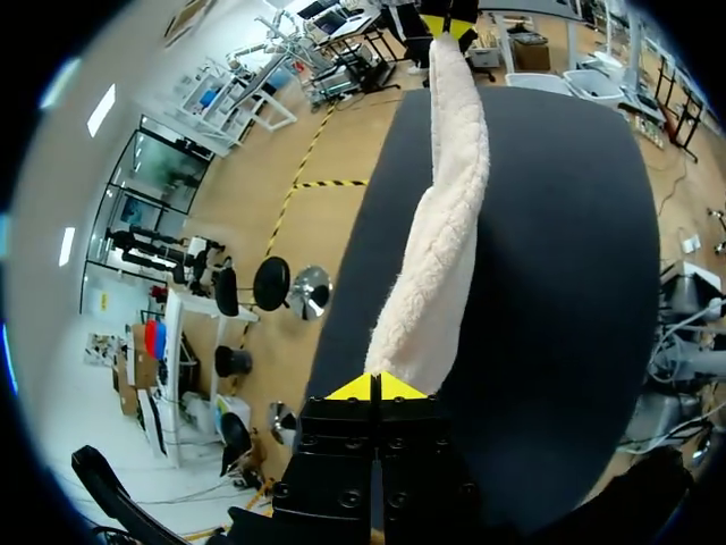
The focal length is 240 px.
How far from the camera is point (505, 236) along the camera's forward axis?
37.0cm

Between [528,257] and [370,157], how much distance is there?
4.758 feet

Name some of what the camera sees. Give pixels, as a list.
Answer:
- towel (448, 204)

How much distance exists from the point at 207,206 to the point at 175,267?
1.497 metres

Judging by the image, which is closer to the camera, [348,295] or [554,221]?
[554,221]

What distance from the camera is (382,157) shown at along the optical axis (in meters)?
0.534

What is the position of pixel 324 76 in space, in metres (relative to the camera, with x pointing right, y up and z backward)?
(-0.444, 1.923, -1.622)

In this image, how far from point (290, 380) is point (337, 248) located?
91.8 cm

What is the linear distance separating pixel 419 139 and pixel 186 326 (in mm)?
3318

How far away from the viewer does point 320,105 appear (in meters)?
1.988

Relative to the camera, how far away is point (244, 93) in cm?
173.4

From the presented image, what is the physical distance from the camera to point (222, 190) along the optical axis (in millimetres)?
2611

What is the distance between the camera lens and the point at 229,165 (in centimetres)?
272.6

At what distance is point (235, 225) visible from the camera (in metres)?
2.187

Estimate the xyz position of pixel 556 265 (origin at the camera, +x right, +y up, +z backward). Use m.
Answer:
(0.310, 0.027, -0.318)

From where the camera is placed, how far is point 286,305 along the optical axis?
4.075ft

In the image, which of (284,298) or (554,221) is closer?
(554,221)

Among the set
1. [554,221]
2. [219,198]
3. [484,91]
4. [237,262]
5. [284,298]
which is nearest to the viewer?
[554,221]
